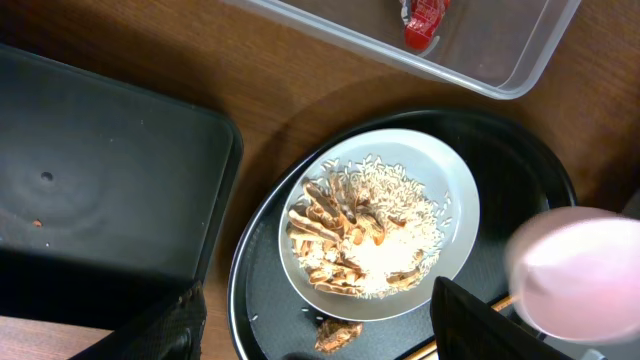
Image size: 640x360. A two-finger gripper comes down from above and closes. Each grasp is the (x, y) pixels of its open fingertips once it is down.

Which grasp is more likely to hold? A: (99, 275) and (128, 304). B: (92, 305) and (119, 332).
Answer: B

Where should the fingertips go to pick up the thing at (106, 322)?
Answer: [[91, 306], [112, 335]]

